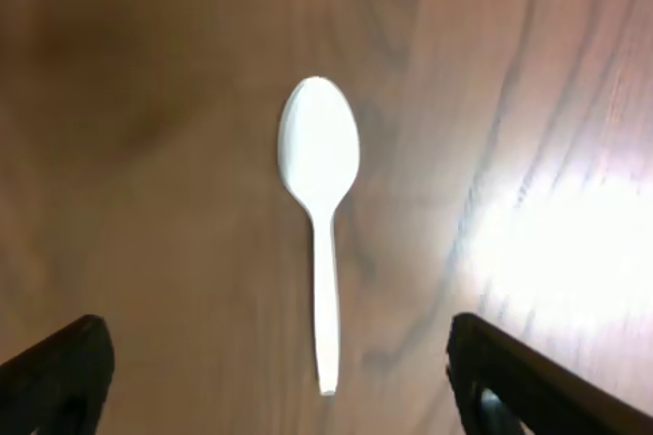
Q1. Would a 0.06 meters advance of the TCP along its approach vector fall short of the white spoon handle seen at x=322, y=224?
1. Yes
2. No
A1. 1. Yes

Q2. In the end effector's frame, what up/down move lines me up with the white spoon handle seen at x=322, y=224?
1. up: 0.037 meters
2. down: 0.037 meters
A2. 2. down: 0.037 meters

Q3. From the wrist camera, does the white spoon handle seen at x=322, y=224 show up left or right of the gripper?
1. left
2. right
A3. 2. right

